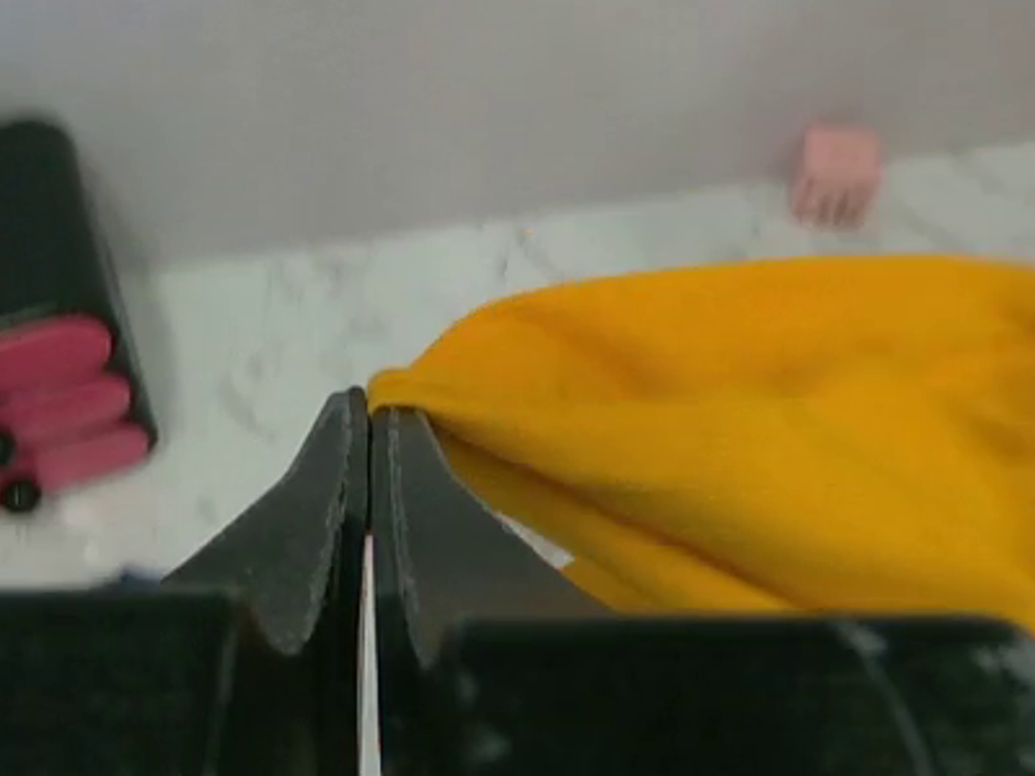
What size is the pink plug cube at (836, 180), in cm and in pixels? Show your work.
Real size ~ 8.4 cm
Edges: (832, 227), (841, 129)
Size in pixels = sqrt((841 - 832)**2 + (227 - 129)**2) = 98 px
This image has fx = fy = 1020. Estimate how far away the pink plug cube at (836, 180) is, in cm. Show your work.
Distance = focal length * real size / size in pixels = 1020 * 8.4 / 98 = 87.4 cm
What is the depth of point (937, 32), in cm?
82.1
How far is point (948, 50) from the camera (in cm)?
83.9
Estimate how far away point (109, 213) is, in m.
0.802
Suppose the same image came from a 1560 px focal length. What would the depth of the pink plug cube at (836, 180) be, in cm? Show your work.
Distance = focal length * real size / size in pixels = 1560 * 8.4 / 98 = 133.7 cm
